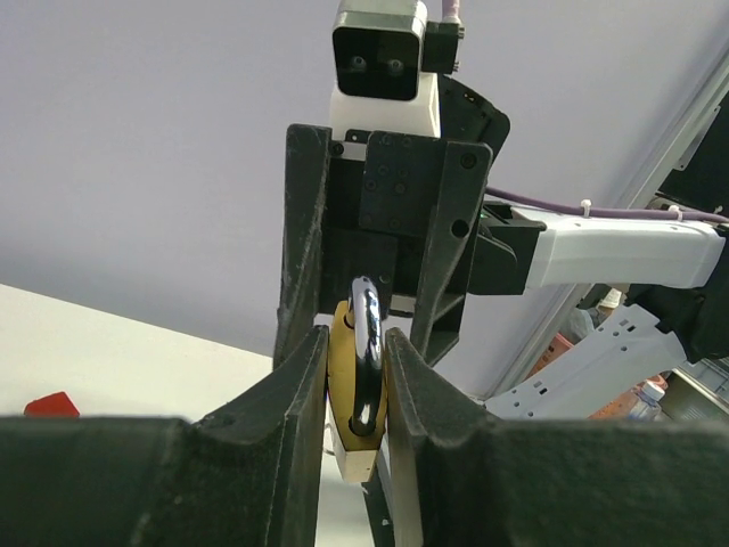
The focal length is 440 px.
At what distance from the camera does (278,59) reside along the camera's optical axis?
0.552 meters

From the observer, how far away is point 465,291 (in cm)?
22.7

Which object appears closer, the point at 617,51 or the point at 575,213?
the point at 575,213

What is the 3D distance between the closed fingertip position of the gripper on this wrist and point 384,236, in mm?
92

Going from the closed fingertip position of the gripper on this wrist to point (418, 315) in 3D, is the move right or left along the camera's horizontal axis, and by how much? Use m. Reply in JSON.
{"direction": "right", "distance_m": 0.025}

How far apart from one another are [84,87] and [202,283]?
0.288 metres

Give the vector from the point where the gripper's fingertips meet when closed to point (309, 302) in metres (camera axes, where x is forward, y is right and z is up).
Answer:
(0.054, -0.022, 0.008)

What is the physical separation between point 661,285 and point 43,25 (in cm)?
71.1

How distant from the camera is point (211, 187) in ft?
1.992

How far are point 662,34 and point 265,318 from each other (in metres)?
0.721

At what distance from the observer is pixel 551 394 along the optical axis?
44.6 centimetres

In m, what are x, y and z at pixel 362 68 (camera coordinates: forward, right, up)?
(0.214, -0.002, 0.102)

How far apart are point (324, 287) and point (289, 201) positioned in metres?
0.054

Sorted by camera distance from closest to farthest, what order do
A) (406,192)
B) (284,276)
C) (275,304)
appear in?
(284,276) < (406,192) < (275,304)

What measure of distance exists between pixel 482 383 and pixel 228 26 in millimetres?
727

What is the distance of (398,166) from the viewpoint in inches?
8.60

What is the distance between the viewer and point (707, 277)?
38.5 centimetres

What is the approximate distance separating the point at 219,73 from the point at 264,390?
559 mm

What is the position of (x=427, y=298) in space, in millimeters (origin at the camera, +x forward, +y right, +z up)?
(187, 26, -8)

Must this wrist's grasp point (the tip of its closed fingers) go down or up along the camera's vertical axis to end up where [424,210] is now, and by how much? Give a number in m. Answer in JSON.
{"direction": "up", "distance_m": 0.053}

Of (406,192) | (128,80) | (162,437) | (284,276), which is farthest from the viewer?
(128,80)

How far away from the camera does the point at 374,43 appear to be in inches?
7.89

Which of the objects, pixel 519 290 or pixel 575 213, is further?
pixel 575 213

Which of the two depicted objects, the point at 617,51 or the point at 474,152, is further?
the point at 617,51

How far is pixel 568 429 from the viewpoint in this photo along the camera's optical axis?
3.4cm

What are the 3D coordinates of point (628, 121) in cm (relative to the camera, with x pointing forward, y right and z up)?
(68.0, 40.6, 24.6)

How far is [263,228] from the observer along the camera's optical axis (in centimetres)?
64.8
